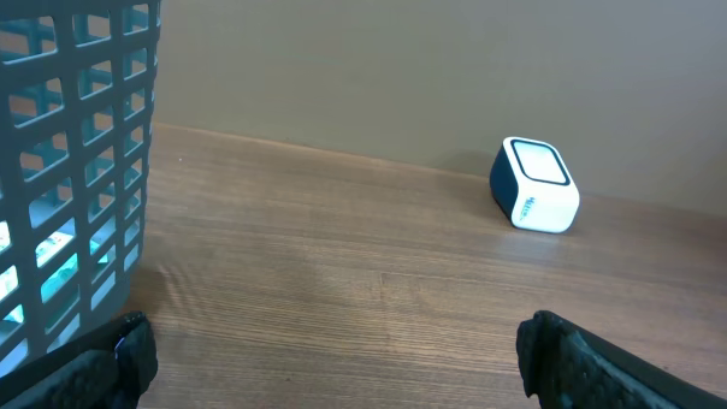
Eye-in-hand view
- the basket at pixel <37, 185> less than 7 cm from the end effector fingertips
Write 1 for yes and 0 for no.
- 0
